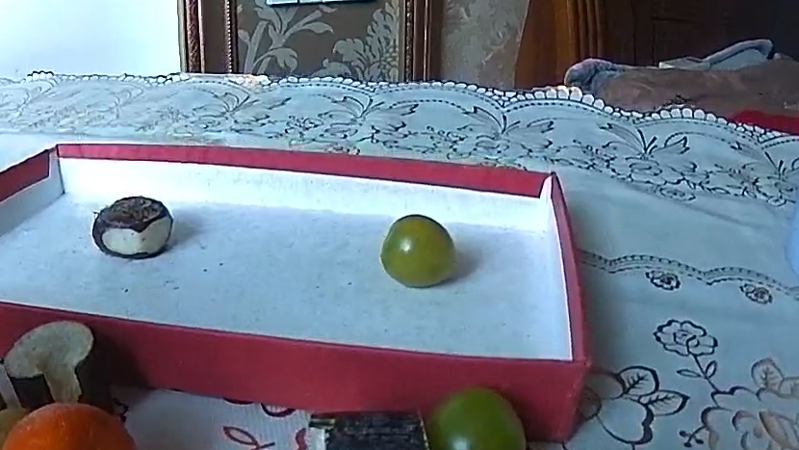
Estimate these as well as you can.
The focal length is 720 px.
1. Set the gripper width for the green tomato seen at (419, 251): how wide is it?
3.3 centimetres.
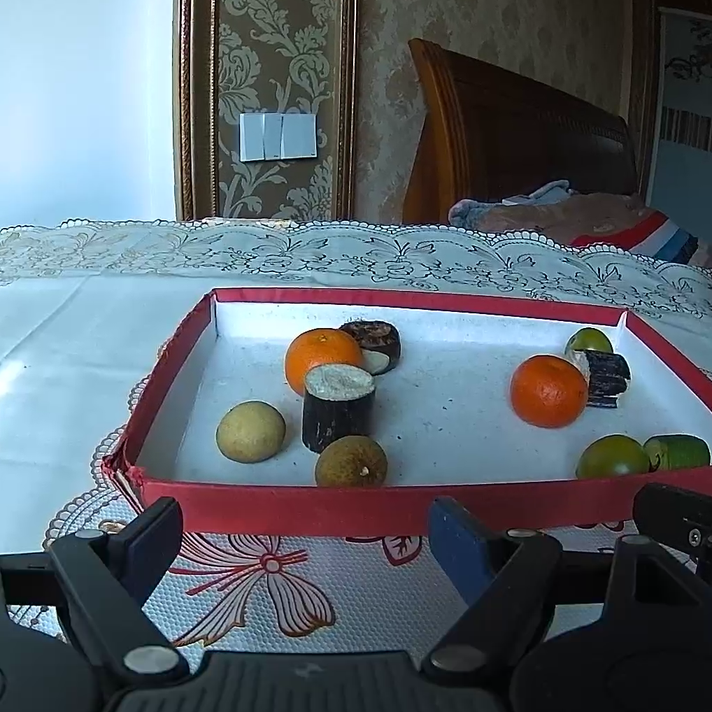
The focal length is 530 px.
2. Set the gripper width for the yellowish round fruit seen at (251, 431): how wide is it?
3.2 centimetres.
